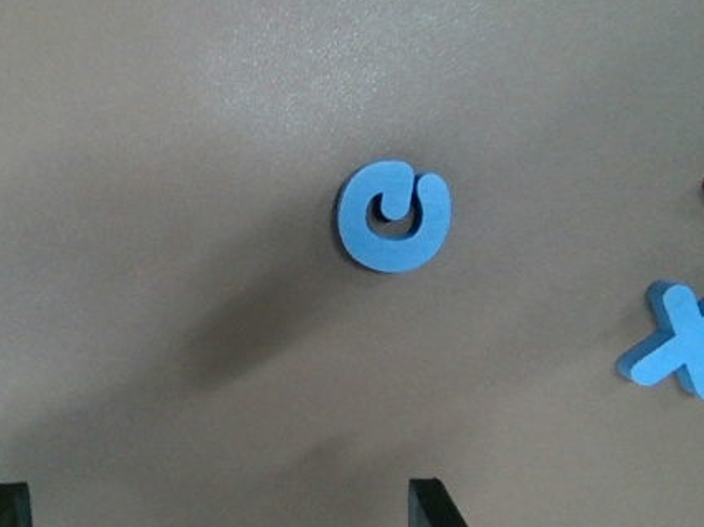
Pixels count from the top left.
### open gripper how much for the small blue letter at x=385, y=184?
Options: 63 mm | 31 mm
31 mm

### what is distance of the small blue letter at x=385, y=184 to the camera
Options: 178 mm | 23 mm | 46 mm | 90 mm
178 mm

